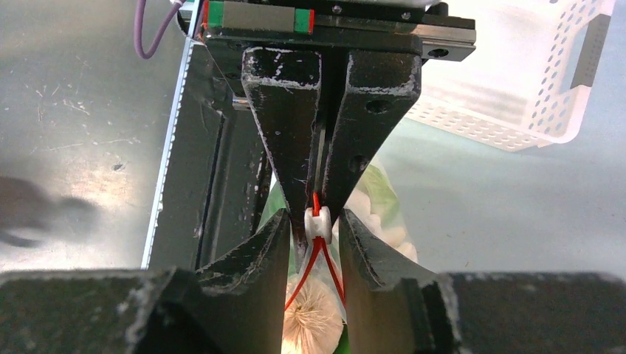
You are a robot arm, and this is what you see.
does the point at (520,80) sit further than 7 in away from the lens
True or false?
true
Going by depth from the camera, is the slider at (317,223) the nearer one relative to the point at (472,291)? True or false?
false
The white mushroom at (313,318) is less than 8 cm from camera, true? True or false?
false
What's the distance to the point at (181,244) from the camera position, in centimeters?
roughly 38.6 cm
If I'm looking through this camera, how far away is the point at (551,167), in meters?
roughly 0.376 m
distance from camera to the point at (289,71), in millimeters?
roughly 85 mm
